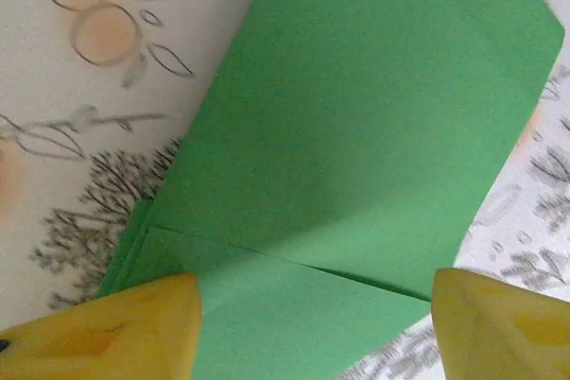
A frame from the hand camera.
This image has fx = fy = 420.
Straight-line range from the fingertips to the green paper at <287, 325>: 24 mm.
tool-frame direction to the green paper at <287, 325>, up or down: Down.
